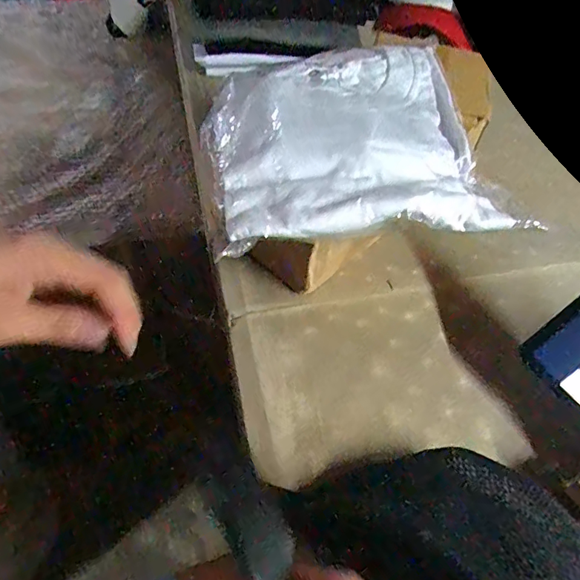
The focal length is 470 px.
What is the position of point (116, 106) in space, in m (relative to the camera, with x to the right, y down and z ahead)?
(-0.286, -0.303, 0.777)

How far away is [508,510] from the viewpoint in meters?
0.32

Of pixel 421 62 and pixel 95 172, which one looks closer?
pixel 421 62

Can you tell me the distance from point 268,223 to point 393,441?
0.19 meters

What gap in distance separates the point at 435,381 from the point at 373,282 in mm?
106

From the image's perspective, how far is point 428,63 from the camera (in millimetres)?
450

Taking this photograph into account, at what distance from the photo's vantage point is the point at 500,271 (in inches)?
18.24

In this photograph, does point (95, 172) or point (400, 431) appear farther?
point (95, 172)

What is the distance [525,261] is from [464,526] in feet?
0.90

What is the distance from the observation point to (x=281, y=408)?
0.36 m

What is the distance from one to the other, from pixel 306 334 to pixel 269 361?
0.04 metres

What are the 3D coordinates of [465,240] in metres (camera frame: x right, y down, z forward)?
(0.178, -0.051, 0.480)

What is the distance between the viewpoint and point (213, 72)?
2.025 feet

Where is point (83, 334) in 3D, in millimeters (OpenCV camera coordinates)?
(-116, 25, 266)

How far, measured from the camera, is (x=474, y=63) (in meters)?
0.51

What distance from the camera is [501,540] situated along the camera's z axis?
1.023ft

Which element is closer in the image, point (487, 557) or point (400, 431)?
point (487, 557)

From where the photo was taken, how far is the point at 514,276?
464 millimetres

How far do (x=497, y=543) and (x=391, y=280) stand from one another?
0.22 m

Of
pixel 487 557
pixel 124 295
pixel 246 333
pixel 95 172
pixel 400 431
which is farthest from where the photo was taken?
pixel 95 172

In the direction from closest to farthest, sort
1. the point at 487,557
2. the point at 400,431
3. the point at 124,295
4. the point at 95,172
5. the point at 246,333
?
1. the point at 124,295
2. the point at 487,557
3. the point at 400,431
4. the point at 246,333
5. the point at 95,172

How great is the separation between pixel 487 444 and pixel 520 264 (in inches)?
7.85

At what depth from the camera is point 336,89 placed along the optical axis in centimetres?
41.7
